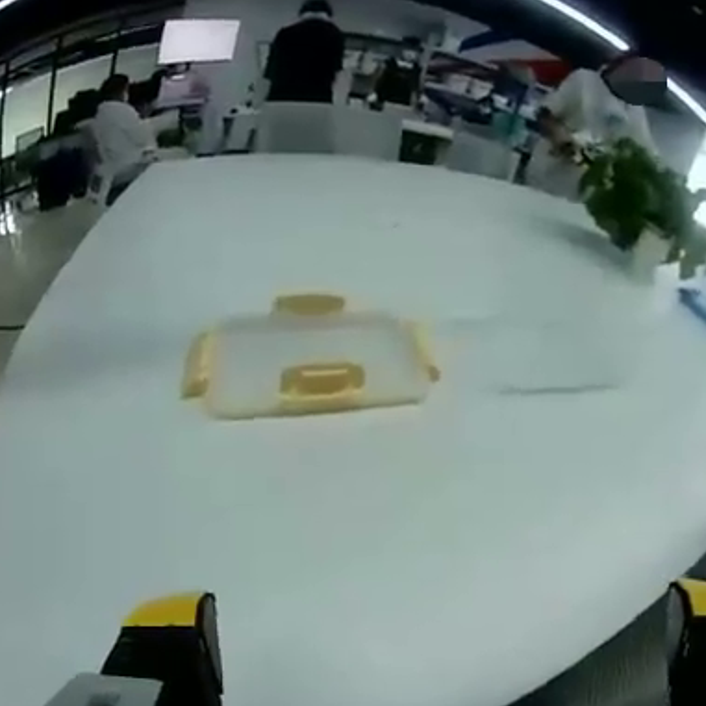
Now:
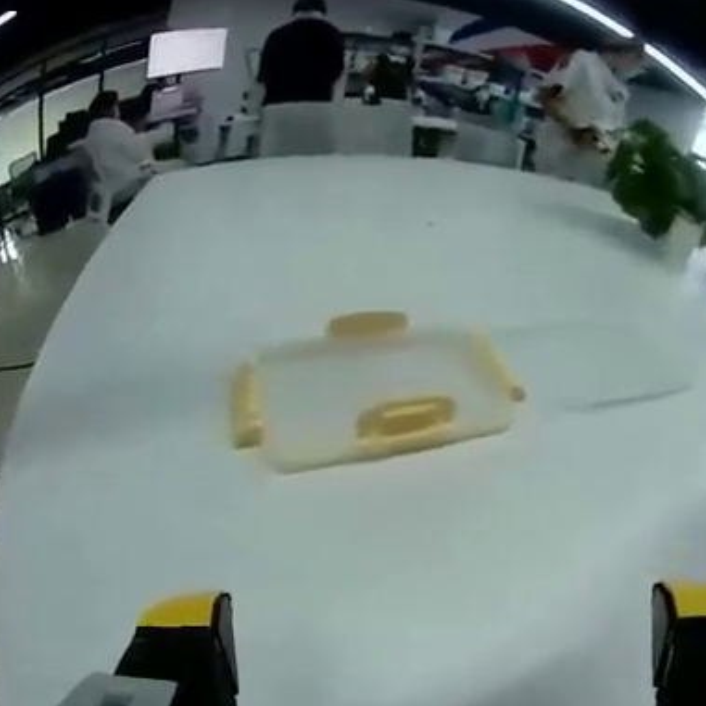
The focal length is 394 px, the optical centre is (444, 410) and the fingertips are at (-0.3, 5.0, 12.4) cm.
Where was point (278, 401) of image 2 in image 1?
[224, 360]
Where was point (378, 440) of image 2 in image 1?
[297, 396]
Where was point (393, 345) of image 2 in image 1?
[331, 324]
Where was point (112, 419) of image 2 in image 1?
[88, 370]
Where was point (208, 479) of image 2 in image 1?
[158, 420]
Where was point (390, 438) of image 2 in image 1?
[307, 396]
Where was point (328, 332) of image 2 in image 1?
[274, 308]
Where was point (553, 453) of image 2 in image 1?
[461, 426]
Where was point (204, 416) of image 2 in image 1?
[163, 369]
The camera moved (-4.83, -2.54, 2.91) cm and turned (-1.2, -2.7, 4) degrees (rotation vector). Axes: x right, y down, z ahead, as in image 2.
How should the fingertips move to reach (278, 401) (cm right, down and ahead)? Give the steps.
In image 1: (224, 360)
Lens distortion: too large to triangulate
Depth ≈ 25.2 cm
Right of the camera ≈ -11.3 cm
Down from the camera ≈ -0.6 cm
From the fingertips = (right, down, depth) - fingertips = (-11.3, -0.6, 25.2) - (-0.3, 5.0, 12.4) = (-11.0, -5.6, 12.8) cm
Between the fingers? no
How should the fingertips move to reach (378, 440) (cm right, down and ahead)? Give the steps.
In image 1: (297, 396)
Lens distortion: too large to triangulate
Depth ≈ 23.0 cm
Right of the camera = (x - centre x) * depth / focal length = (378 - 444) * 23.0 / 394 = -3.9 cm
Down from the camera = (y - centre y) * depth / focal length = (440 - 410) * 23.0 / 394 = 1.8 cm
From the fingertips = (right, down, depth) - fingertips = (-3.9, 1.8, 23.0) - (-0.3, 5.0, 12.4) = (-3.6, -3.2, 10.6) cm
Between the fingers? no
